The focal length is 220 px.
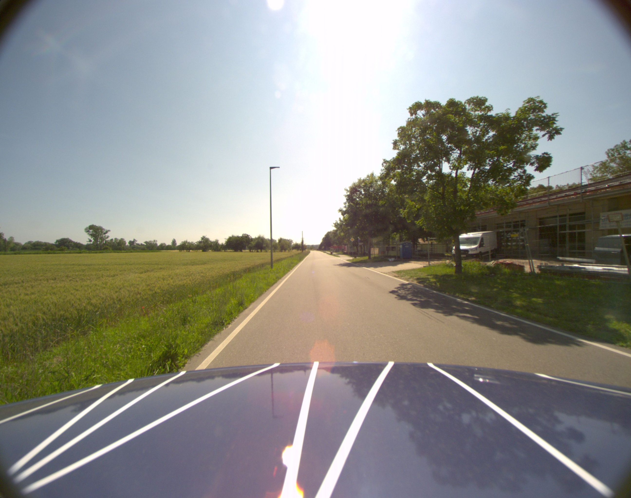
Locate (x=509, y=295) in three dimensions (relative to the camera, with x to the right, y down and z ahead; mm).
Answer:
(6186, 1405, 7107)

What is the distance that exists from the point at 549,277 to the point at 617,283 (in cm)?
166

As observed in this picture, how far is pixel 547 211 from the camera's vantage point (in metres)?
19.0

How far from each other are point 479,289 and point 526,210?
1596 centimetres

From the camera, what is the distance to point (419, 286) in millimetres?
10283

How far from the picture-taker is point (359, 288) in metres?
9.34

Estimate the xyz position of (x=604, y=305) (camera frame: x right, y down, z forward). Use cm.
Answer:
(696, 129, 536)

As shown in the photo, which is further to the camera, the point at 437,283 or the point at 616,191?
the point at 616,191

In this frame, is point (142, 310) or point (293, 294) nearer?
point (142, 310)

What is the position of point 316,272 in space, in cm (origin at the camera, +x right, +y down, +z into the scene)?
(1, 150, 1559)

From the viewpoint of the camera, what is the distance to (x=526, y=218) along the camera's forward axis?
20886 millimetres

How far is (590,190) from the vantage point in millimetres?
14118

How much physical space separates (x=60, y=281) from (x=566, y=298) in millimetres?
18894

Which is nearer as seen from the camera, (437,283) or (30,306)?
(30,306)

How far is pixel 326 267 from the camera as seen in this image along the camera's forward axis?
20666 millimetres

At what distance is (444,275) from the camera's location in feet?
37.5

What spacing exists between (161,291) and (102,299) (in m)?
1.39

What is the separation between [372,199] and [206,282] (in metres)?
24.8

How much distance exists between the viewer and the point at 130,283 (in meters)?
8.34

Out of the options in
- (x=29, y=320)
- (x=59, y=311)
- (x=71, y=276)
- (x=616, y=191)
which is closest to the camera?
(x=29, y=320)

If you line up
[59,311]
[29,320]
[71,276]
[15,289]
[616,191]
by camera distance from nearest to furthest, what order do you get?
[29,320], [59,311], [15,289], [71,276], [616,191]

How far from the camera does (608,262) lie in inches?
398

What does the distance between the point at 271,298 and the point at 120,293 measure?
176 inches
